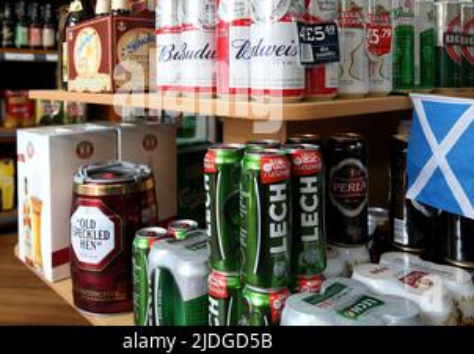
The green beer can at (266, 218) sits 838 mm from the camera.
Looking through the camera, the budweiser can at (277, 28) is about 822 mm away.
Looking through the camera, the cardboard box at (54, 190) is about 1152 mm away.
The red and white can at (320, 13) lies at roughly 851 mm from the camera.
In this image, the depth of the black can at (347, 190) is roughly 954 mm.
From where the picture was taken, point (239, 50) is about 879 mm away.
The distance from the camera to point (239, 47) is 879 mm.
